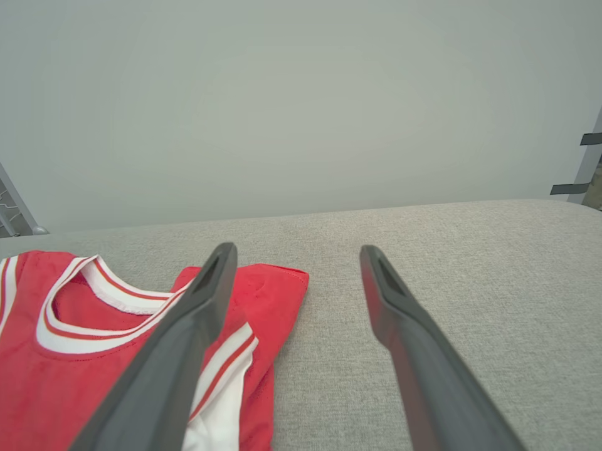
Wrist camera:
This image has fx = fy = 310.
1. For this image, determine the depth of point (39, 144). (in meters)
The camera is 0.560 m from point (39, 144).
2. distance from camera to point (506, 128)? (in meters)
It's about 0.516 m away.
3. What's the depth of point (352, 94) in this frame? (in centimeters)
Close to 49.3 cm.
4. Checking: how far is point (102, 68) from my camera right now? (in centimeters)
It's roughly 48.5 cm from the lens.
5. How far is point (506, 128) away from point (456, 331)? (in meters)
I'd say 0.441 m.
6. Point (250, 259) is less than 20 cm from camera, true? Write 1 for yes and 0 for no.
0
